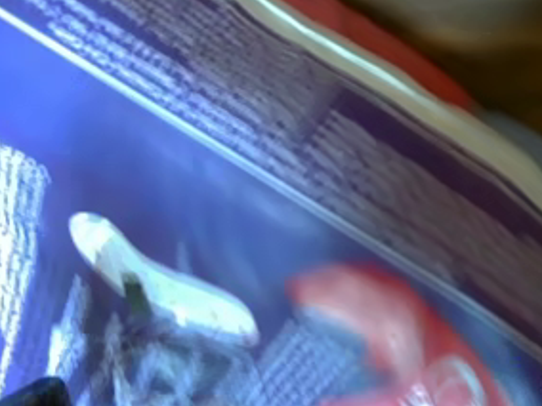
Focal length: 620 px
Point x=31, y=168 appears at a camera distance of 4 in.
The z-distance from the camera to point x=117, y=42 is 4 in.
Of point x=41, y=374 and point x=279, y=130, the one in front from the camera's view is point x=279, y=130.
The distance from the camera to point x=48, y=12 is 4 in.
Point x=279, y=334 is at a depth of 4 in.
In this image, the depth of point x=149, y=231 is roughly 4 in.
